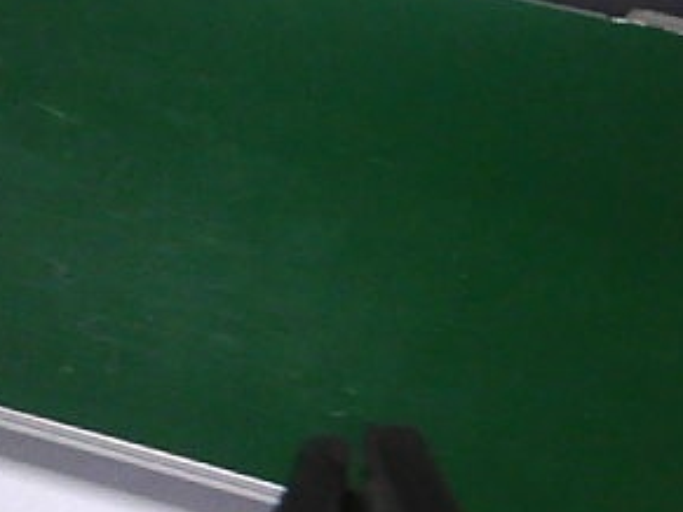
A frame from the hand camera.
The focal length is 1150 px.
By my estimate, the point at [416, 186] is 29.7 centimetres from the camera.
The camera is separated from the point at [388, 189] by 29.7 centimetres.
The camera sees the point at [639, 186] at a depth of 29.6 centimetres.
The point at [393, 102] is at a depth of 30.6 centimetres.
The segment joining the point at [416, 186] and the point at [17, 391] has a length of 11.0 centimetres.
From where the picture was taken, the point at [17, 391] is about 27.8 centimetres away.
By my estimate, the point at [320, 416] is 27.4 centimetres from the camera.
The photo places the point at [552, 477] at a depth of 26.8 centimetres.
